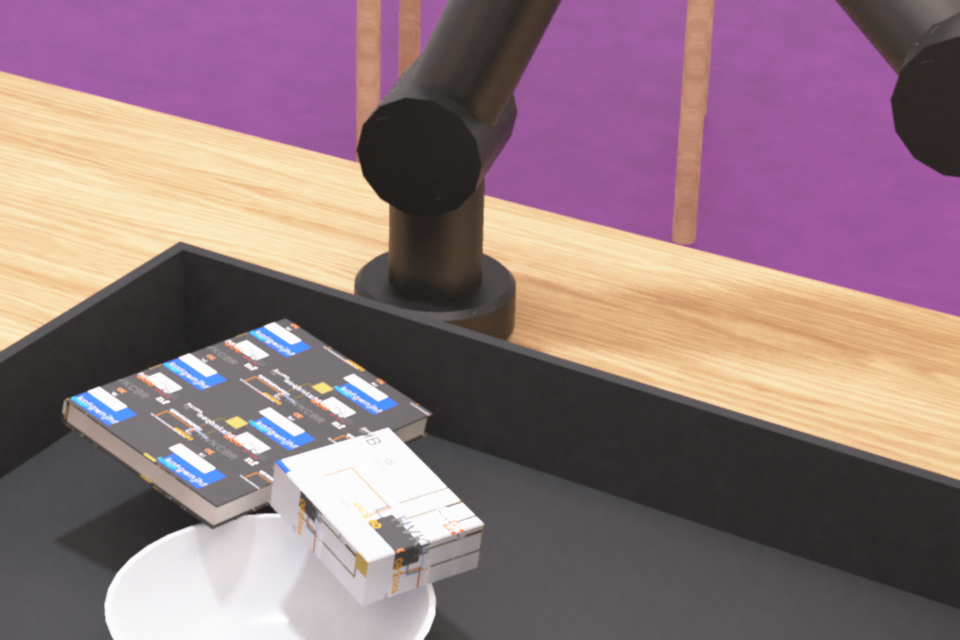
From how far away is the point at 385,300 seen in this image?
1662mm

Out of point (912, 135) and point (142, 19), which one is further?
point (142, 19)

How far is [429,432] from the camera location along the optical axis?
1.581 metres

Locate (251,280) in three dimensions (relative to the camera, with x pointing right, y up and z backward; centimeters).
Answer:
(-13.5, 2.3, -160.7)

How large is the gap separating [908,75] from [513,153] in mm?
2086

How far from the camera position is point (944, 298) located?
310.8cm

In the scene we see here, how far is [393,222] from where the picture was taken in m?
1.659

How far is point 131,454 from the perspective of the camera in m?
1.428

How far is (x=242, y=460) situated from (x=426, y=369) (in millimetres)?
167

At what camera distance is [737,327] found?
1.717 m

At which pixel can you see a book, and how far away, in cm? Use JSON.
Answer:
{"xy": [237, 417], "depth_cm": 146.9}

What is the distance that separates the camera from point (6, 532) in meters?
1.477

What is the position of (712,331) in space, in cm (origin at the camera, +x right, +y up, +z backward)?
(14.7, -0.7, -171.2)

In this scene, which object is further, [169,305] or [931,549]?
[169,305]

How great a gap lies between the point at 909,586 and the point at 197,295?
1.539 feet

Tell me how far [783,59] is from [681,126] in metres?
0.625

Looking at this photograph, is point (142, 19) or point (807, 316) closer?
point (807, 316)

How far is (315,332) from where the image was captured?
5.240 ft
